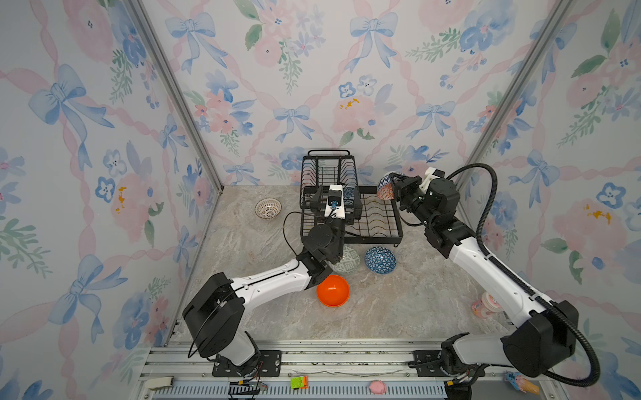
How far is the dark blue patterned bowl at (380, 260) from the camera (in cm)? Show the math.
Edge pixels: (364, 260), (396, 260)
Physical span ≈ 11.9 cm
Apparent span = 396 − 364 = 32 px
Focal length ≈ 250 px
Distance from the camera = focal length × physical span / apparent span = 250 × 11.9 / 32 = 93.0 cm
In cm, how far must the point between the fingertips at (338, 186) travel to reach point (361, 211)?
10.1
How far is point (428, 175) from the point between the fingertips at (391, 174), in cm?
10.6
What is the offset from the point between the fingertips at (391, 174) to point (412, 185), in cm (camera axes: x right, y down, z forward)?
2.9, 4.2, -9.3
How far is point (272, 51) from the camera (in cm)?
80.8
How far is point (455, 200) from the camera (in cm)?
54.9
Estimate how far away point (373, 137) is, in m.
1.054
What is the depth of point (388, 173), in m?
1.201
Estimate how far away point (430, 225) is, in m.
0.585
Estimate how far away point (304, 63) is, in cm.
83.6
